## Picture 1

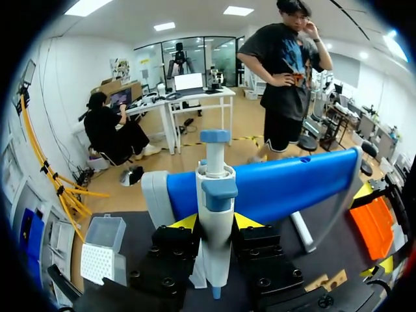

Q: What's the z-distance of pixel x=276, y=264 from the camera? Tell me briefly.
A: Pixel x=276, y=264 appears at a camera distance of 5.1 centimeters.
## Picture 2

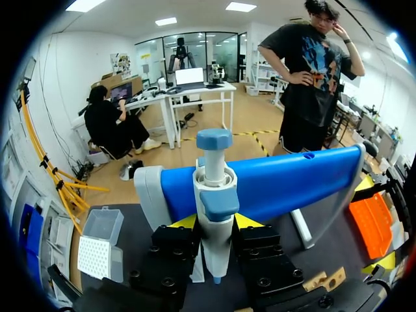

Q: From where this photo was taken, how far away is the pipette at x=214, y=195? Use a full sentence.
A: The picture puts the pipette at x=214, y=195 at a depth of 7.5 centimeters.
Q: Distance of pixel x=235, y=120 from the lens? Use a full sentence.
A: Relative to the camera, pixel x=235, y=120 sits at a depth of 237.3 centimeters.
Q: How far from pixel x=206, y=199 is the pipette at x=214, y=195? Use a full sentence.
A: The real-world distance between the pipette at x=214, y=195 and pixel x=206, y=199 is approximately 0.5 centimeters.
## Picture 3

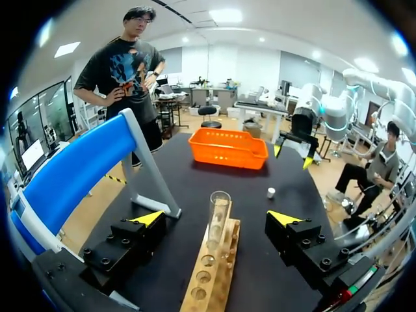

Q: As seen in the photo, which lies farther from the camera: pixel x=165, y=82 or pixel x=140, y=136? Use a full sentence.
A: Of pixel x=165, y=82 and pixel x=140, y=136, the one with the larger depth is pixel x=165, y=82.
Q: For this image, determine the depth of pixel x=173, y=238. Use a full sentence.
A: Relative to the camera, pixel x=173, y=238 sits at a depth of 28.1 centimeters.
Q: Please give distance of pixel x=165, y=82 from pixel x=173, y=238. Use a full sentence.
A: The direct distance between pixel x=165, y=82 and pixel x=173, y=238 works out to 585.3 centimeters.
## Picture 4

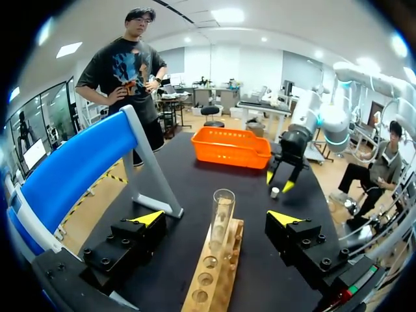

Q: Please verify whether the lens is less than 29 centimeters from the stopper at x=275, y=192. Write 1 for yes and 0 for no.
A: 0
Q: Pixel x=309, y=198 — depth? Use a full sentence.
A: Seen from the camera, pixel x=309, y=198 lies at a depth of 37.2 centimeters.
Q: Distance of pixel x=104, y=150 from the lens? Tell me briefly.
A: In camera coordinates, pixel x=104, y=150 has a depth of 15.3 centimeters.
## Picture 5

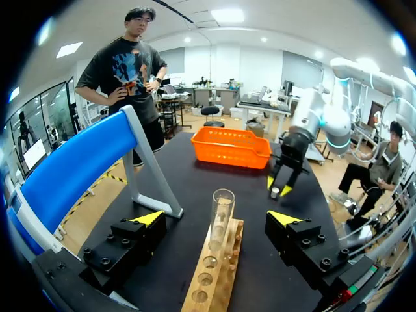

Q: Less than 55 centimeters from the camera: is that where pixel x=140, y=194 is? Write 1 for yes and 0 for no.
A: 1
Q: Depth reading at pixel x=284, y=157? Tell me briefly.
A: The z-distance from the camera to pixel x=284, y=157 is 36.9 centimeters.
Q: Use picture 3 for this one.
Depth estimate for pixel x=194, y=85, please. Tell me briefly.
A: The distance between the lens and pixel x=194, y=85 is 387.3 centimeters.
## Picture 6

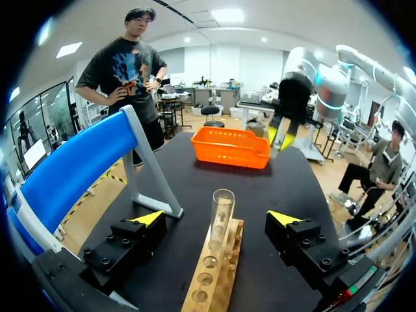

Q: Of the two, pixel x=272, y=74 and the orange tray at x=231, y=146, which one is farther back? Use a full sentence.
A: Of pixel x=272, y=74 and the orange tray at x=231, y=146, the one with the larger depth is pixel x=272, y=74.
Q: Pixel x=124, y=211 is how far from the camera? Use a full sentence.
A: The estimated depth of pixel x=124, y=211 from the camera is 31.8 centimeters.
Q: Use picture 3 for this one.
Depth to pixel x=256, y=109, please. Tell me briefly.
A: From the lens, pixel x=256, y=109 is about 155.0 centimeters away.
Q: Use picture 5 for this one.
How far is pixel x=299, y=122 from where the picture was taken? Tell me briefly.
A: Pixel x=299, y=122 appears at a camera distance of 34.0 centimeters.
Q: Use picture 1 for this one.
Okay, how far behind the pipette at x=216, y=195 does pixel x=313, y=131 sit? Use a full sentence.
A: The additional distance from the camera to pixel x=313, y=131, beyond the pipette at x=216, y=195, is 194.8 centimeters.
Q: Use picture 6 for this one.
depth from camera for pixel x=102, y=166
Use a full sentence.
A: Seen from the camera, pixel x=102, y=166 lies at a depth of 15.0 centimeters.
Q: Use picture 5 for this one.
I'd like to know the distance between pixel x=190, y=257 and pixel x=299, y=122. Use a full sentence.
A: The actual distance between pixel x=190, y=257 and pixel x=299, y=122 is close to 45.1 centimeters.
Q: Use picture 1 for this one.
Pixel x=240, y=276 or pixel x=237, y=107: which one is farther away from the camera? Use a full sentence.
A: Of pixel x=240, y=276 and pixel x=237, y=107, the camera is farther from pixel x=237, y=107.
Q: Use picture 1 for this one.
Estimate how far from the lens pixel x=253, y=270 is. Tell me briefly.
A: From the lens, pixel x=253, y=270 is about 5.1 centimeters away.
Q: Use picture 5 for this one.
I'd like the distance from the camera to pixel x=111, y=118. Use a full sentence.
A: From where the picture was taken, pixel x=111, y=118 is about 16.4 centimeters away.
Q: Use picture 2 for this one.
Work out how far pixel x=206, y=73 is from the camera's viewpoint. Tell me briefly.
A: The picture puts pixel x=206, y=73 at a depth of 437.1 centimeters.
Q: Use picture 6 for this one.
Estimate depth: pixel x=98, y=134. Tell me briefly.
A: In camera coordinates, pixel x=98, y=134 has a depth of 14.2 centimeters.
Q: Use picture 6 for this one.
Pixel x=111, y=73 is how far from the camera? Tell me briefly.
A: The range from the camera to pixel x=111, y=73 is 45.6 centimeters.
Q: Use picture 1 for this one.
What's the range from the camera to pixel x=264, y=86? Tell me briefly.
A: Pixel x=264, y=86 has a depth from the camera of 370.5 centimeters.
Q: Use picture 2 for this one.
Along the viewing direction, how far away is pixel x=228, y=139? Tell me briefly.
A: Pixel x=228, y=139 is at a depth of 7.4 centimeters.
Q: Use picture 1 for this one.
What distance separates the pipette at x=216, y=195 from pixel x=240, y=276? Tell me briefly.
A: From the pipette at x=216, y=195 to pixel x=240, y=276 it is 29.4 centimeters.
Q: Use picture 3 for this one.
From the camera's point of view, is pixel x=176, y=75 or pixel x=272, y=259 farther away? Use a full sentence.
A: Of pixel x=272, y=259 and pixel x=176, y=75, the camera is farther from pixel x=176, y=75.
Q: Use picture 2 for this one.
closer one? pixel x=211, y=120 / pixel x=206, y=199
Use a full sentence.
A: Of pixel x=211, y=120 and pixel x=206, y=199, the lower depth value goes to pixel x=206, y=199.
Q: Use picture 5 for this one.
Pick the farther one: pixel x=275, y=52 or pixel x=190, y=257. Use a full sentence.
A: Of pixel x=275, y=52 and pixel x=190, y=257, the one farther from the camera is pixel x=275, y=52.
